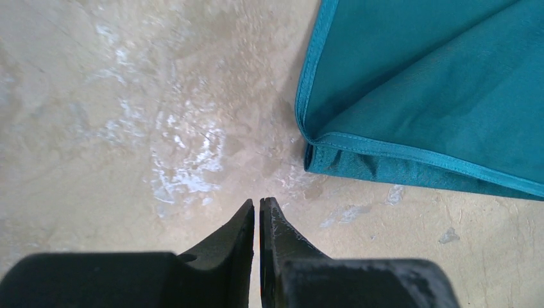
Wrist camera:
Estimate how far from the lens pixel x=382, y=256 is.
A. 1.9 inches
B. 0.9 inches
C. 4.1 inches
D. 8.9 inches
D. 8.9 inches
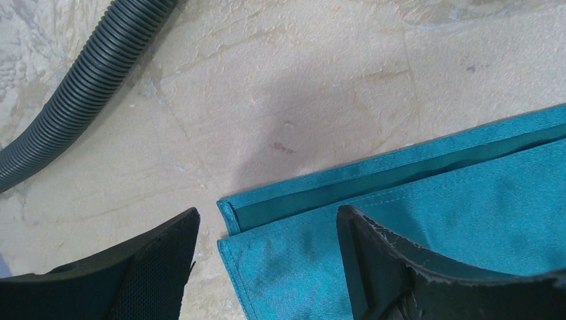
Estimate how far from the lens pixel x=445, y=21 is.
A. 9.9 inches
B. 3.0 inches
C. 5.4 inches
C. 5.4 inches
